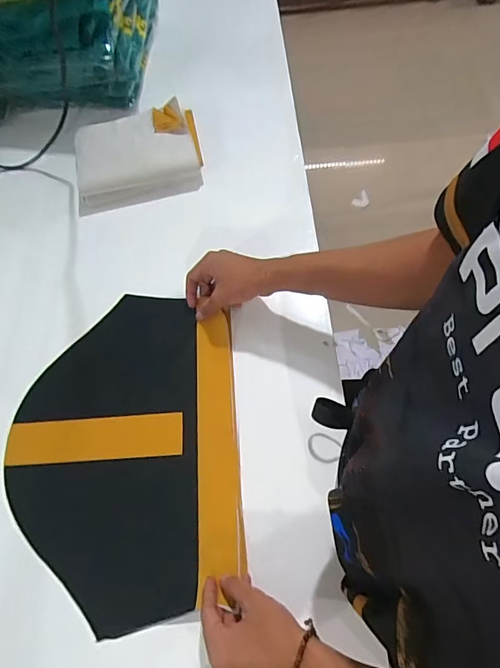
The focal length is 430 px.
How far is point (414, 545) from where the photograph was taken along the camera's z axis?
0.291 metres

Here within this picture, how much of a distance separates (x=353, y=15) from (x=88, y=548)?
255.1 centimetres

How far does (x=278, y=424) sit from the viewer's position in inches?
22.17

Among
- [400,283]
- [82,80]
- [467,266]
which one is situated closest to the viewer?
[467,266]

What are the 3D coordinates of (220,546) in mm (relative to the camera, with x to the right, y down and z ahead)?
(-34, 241, 491)

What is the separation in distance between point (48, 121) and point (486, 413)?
945mm

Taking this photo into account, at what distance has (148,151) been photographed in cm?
73.1

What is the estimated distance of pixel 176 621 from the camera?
47.3 centimetres

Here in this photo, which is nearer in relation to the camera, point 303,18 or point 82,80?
point 82,80

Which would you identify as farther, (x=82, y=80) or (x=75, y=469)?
(x=82, y=80)

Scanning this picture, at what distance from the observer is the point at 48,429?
0.571 m

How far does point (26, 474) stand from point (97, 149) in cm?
52.2

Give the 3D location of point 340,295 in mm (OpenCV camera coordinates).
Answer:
(108, -46, 521)

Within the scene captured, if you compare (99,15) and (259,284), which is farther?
(99,15)

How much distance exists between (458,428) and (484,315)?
6.8cm

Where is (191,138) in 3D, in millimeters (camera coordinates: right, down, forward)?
(-100, -335, 740)

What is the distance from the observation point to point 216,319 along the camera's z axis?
619mm

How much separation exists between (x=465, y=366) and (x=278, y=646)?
1.002 feet

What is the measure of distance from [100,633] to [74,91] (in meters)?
0.862

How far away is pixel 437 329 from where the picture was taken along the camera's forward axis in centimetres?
29.7

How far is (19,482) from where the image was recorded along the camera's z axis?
0.544 m

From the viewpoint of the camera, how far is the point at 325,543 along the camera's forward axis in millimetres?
494

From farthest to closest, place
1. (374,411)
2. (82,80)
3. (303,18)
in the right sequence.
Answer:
(303,18), (82,80), (374,411)
